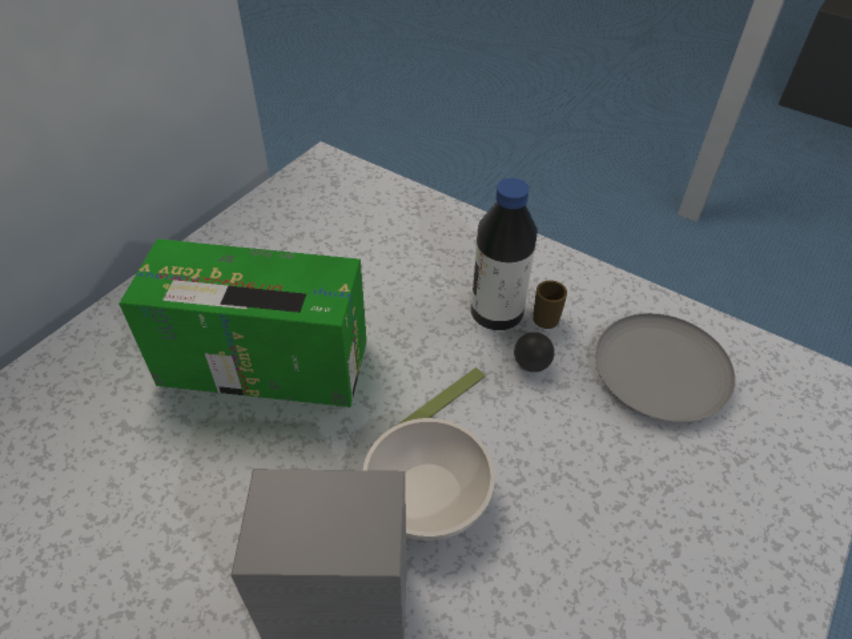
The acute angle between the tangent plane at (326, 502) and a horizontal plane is 0°.
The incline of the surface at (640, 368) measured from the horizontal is 0°.
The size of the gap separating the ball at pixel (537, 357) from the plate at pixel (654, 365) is 1.7 inches.
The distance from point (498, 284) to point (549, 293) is 3.2 inches.
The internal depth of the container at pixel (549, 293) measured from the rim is 1.4 inches.
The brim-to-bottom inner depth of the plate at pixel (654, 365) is 0.4 inches.
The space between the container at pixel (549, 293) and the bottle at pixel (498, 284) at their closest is 0.3 inches.
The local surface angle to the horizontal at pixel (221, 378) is 90°.
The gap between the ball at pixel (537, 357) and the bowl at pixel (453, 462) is 4.2 inches.
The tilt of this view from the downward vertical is 42°.
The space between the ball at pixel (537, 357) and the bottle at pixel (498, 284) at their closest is 1.3 inches.
